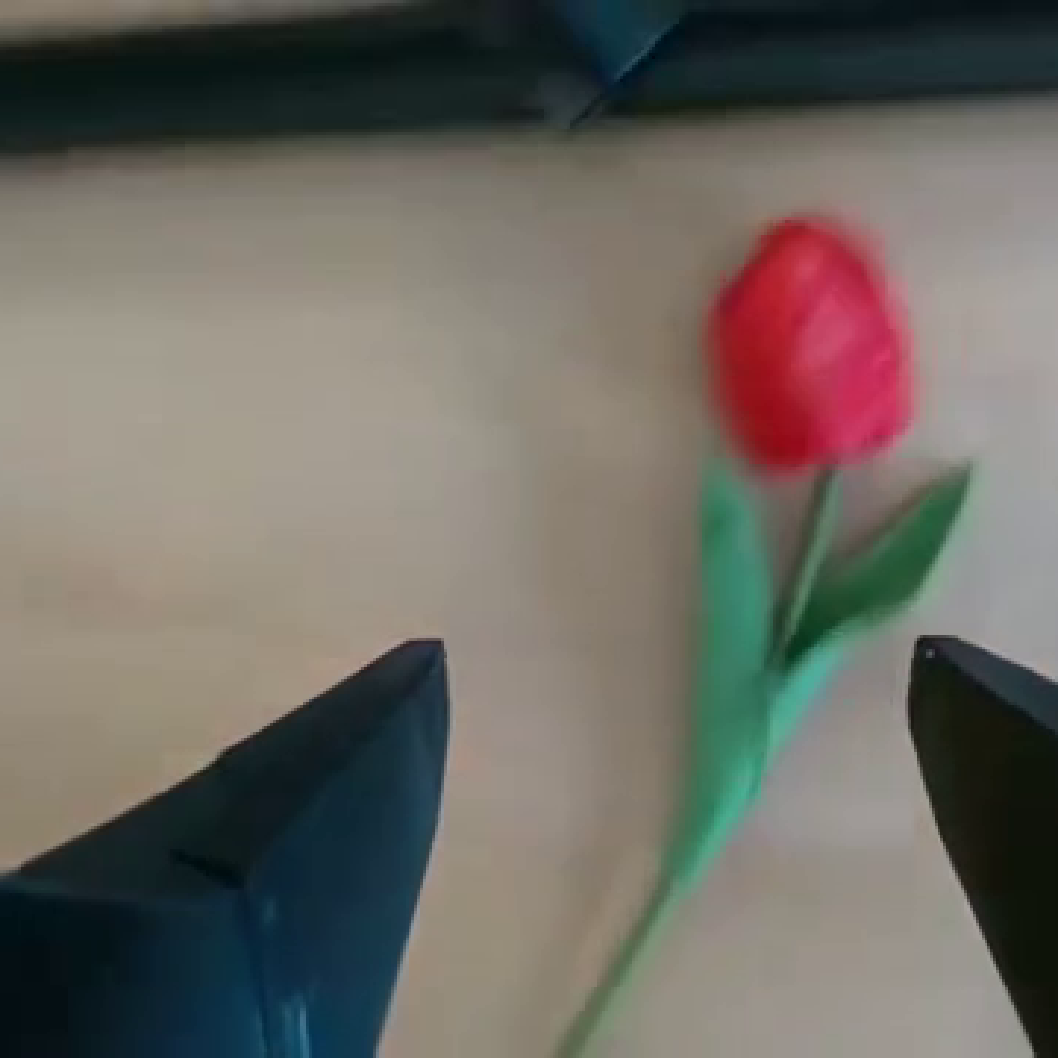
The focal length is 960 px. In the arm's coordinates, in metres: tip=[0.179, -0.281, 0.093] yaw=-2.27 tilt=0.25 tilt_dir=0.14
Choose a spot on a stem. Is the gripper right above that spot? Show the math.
Stem: pixel (824, 509)
Where the gripper would land: (721, 510)
Gap right in the picture ~ 0.023 m
Gap up in the picture ~ 0.001 m
Picture right, in the arm's axes = (cos(yaw), sin(yaw)) = (cos(-2.27), sin(-2.27)) = (-0.644, -0.765)
Picture up, in the arm's axes = (-sin(yaw), cos(yaw)) = (0.765, -0.644)
Move = gap right * picture right + gap up * picture up = 0.023 * (-0.644, -0.765) + 0.001 * (0.765, -0.644) = (-0.014, -0.018) m
New position = tip + move = (0.179, -0.281) + (-0.014, -0.018) = (0.165, -0.299) m
Length of the move = sqrt((-0.014)**2 + (-0.018)**2) = 0.023 m
Lined up (within 0.02 m)? 0.023 >= 0.02, so no
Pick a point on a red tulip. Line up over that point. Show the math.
Red tulip: pixel (809, 342)
Where the gripper would land: (721, 510)
Gap right in the picture ~ 0.017 m
Gap up in the picture ~ 0.038 m
Picture right, in the arm's axes = (cos(yaw), sin(yaw)) = (cos(-2.27), sin(-2.27)) = (-0.644, -0.765)
Picture up, in the arm's axes = (-sin(yaw), cos(yaw)) = (0.765, -0.644)
Move = gap right * picture right + gap up * picture up = 0.017 * (-0.644, -0.765) + 0.038 * (0.765, -0.644) = (0.018, -0.037) m
New position = tip + move = (0.179, -0.281) + (0.018, -0.037) = (0.197, -0.318) m
Length of the move = sqrt(0.018**2 + (-0.037)**2) = 0.041 m
Already lined up (within 0.02 m)? 0.041 >= 0.02, so no
